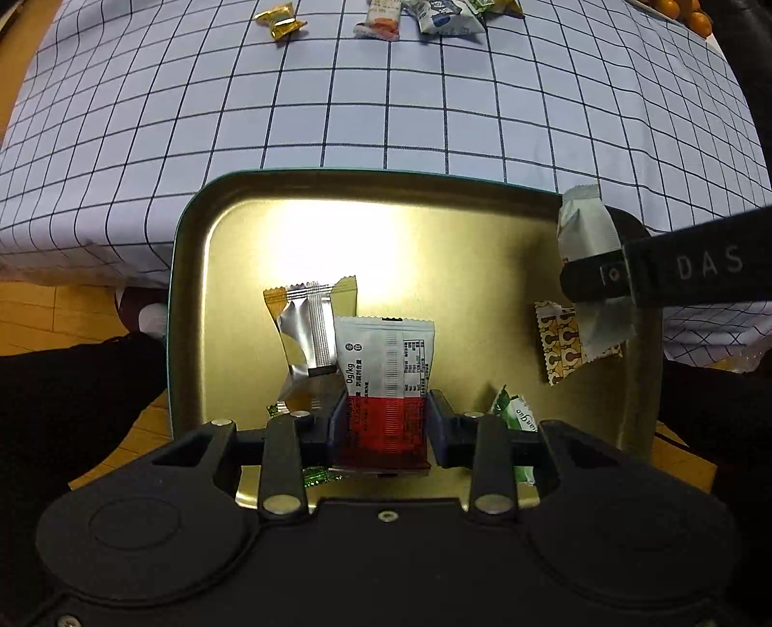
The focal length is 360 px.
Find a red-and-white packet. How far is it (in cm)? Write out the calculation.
Position in the image: (384, 356)
Endpoints: (381, 466), (384, 318)
Size in pixels = √((384 - 381)² + (466 - 318)²) = 148 px
True size ≈ 6.6 cm
Distance from the camera = focal length × true size / size in pixels = 360 × 6.6 / 148 = 16.1 cm
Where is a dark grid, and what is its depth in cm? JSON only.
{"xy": [567, 96], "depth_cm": 23.4}
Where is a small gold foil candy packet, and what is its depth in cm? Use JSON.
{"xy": [558, 329], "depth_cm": 21.2}
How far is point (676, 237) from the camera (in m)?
0.073
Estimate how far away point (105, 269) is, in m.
0.247
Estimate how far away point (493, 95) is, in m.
0.229
